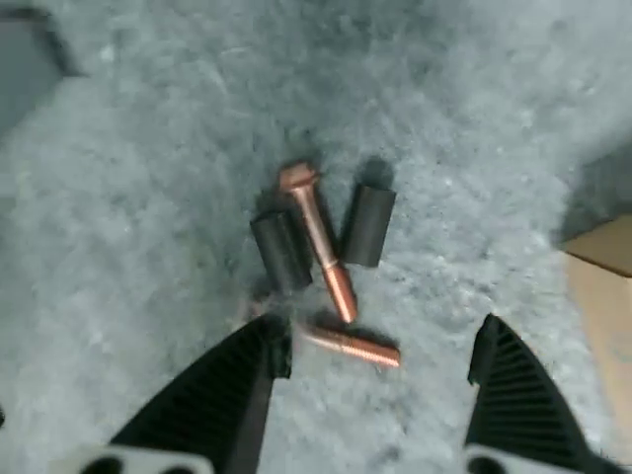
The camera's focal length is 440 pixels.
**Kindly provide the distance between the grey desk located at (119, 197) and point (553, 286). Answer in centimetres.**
About 20.0 cm.

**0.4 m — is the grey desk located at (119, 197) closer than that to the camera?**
Yes

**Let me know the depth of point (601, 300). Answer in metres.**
Somewhere near 0.185 m.

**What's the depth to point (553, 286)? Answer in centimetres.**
21.1 cm, roughly.

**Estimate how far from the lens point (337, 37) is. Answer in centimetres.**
It's about 18.6 cm away.

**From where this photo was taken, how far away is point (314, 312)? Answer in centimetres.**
20.6 cm.

